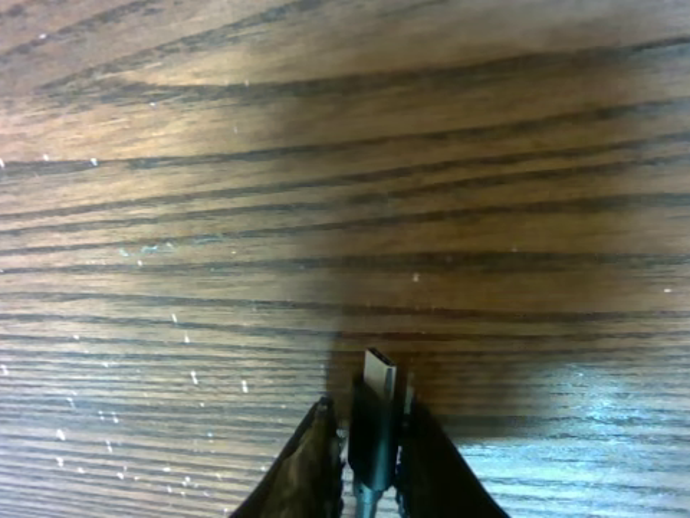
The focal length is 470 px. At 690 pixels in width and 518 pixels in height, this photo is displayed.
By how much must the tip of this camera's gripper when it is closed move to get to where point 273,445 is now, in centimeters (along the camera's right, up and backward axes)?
(-2.4, -0.9, -1.6)

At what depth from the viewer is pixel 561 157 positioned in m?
0.070

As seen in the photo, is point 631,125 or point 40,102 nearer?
point 631,125

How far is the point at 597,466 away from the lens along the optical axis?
87 millimetres

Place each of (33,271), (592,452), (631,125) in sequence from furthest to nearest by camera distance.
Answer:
1. (33,271)
2. (592,452)
3. (631,125)

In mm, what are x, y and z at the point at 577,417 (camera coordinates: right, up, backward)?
(44, -30, -84)

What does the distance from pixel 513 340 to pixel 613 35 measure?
51mm

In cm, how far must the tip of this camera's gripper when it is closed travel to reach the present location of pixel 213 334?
4.1

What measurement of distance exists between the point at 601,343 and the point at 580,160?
0.032 meters

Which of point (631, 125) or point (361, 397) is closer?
point (631, 125)

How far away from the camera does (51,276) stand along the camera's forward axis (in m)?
0.113

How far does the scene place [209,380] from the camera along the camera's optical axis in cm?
11.0

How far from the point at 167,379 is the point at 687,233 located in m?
0.110

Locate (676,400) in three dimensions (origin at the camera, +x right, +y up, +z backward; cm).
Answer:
(5.9, -2.5, -7.7)

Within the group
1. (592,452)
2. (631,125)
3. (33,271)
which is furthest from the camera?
(33,271)

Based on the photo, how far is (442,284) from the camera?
3.28 inches

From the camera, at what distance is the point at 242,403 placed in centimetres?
10.9

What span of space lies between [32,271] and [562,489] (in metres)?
0.127

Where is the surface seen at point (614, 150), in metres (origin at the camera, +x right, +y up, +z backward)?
(0.041, 0.016, -0.067)

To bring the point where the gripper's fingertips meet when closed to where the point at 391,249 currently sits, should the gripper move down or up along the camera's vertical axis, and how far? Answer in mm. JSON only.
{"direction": "up", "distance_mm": 36}

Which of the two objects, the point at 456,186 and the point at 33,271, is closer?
the point at 456,186

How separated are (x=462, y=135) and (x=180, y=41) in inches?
2.03

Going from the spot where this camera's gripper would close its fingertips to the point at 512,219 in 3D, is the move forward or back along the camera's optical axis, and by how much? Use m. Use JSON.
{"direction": "back", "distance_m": 0.019}

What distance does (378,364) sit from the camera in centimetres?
9.0

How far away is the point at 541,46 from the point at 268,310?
0.069 meters

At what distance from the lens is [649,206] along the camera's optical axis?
0.223ft

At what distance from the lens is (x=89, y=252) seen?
0.107m
